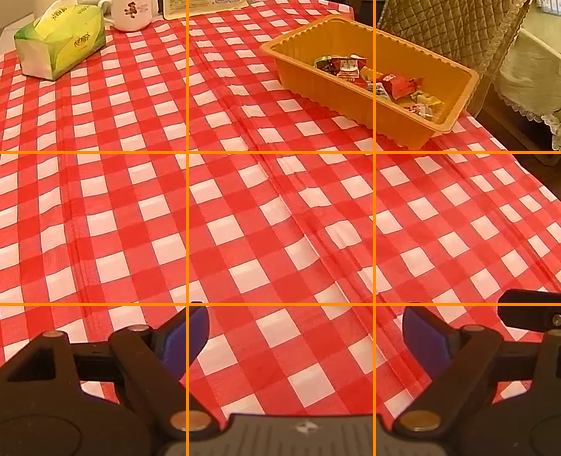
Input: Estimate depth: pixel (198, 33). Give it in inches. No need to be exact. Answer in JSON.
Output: {"result_in": 25}
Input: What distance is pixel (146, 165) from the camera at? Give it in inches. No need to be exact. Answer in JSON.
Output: {"result_in": 16}
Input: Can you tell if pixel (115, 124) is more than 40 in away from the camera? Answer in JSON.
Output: {"result": false}
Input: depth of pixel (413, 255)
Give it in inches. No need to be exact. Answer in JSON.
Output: {"result_in": 15}
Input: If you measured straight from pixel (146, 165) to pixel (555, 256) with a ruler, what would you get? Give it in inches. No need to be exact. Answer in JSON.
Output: {"result_in": 19}
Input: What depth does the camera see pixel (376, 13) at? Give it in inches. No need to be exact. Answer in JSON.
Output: {"result_in": 114}
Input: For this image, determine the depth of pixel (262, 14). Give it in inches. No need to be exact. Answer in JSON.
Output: {"result_in": 28}
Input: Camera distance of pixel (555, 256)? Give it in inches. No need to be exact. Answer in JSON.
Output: {"result_in": 15}
